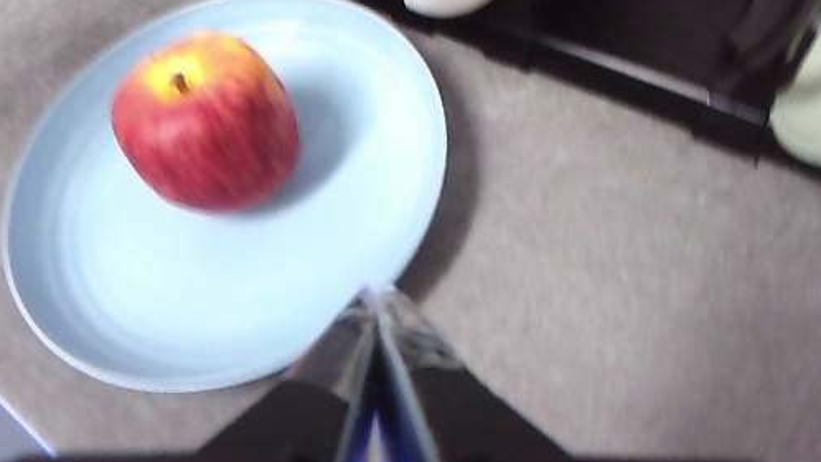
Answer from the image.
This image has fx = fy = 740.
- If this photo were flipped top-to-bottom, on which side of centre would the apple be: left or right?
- Left.
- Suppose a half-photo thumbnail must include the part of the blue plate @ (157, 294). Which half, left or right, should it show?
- Left.
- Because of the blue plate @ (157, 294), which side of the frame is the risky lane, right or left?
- Left.
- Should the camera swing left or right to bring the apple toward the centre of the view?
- Left.
